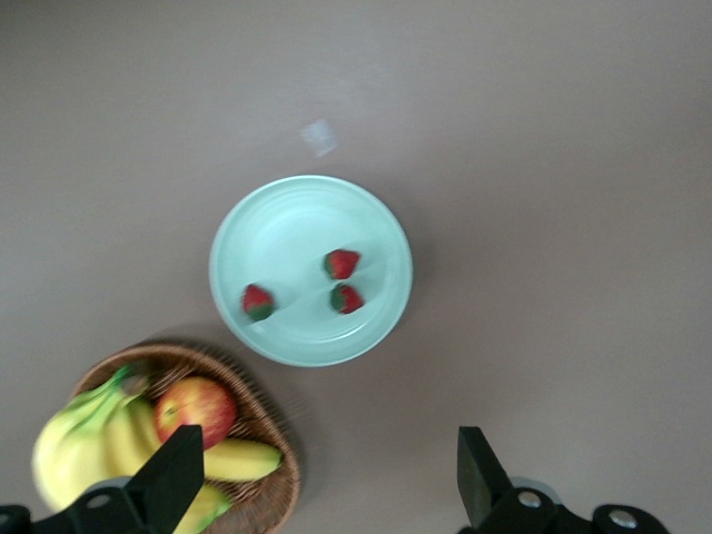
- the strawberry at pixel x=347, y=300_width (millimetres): 32
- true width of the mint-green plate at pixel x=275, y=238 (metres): 0.20
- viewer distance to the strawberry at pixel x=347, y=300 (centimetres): 44
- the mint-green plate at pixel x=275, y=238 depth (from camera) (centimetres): 44
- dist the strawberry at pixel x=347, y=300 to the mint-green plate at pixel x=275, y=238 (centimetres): 10
